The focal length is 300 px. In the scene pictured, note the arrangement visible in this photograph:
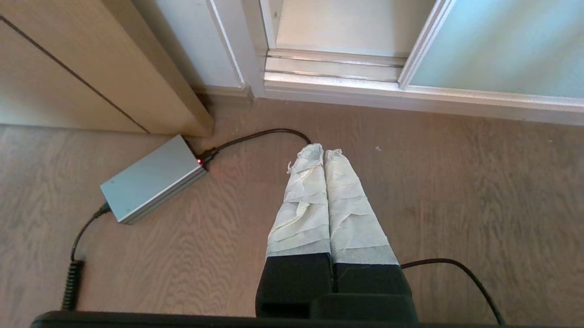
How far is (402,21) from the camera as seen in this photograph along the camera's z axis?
73.4cm

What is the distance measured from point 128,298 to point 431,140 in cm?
77.3

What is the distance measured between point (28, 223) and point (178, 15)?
23.78 inches

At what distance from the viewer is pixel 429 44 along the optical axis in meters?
0.543

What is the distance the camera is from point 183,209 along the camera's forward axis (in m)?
0.693

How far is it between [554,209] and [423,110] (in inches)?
14.12

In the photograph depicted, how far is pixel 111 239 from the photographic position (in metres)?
0.678

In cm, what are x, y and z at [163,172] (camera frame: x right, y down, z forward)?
(-28.4, 1.2, 66.6)

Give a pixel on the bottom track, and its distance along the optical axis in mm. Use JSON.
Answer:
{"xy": [332, 68], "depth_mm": 713}

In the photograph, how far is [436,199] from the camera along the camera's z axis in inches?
26.77

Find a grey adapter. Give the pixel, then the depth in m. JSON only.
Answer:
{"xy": [153, 184], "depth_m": 0.659}

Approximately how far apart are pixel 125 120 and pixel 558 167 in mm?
995

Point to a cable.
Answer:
[256, 136]

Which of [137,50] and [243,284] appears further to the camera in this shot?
[243,284]

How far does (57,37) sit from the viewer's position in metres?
0.398

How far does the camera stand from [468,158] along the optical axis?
0.707 m

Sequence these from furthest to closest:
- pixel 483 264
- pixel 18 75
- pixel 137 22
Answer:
pixel 483 264, pixel 18 75, pixel 137 22

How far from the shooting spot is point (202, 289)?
639 mm

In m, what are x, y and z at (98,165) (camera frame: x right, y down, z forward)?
(-0.472, -0.003, 0.732)

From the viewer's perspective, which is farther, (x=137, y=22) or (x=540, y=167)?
(x=540, y=167)
